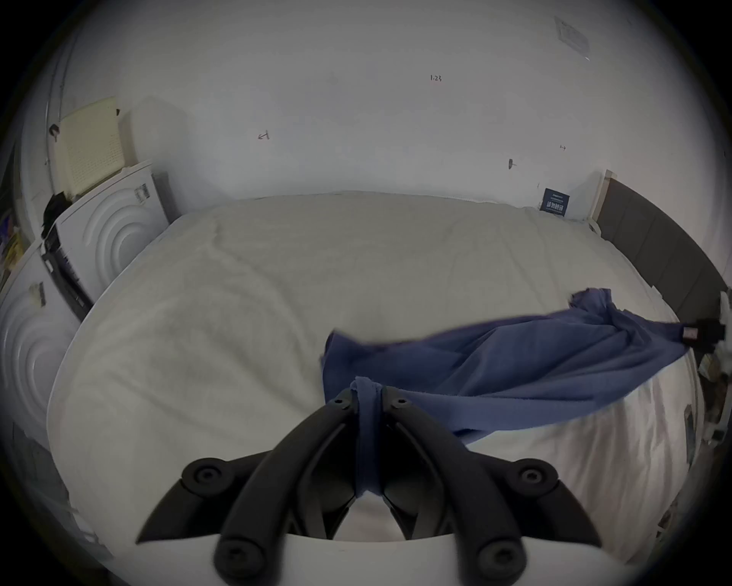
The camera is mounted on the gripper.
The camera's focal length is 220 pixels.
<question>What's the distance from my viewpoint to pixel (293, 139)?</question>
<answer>65.4 cm</answer>
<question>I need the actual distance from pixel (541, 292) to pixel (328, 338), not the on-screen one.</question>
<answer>39.3 cm</answer>
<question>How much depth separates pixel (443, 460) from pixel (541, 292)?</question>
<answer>27.9 cm</answer>
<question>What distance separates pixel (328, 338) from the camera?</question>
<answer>26.4 cm</answer>
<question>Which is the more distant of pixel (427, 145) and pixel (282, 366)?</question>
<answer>pixel (427, 145)</answer>
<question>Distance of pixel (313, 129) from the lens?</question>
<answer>63.3 cm</answer>
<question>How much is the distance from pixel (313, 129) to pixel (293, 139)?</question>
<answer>8.5 cm</answer>
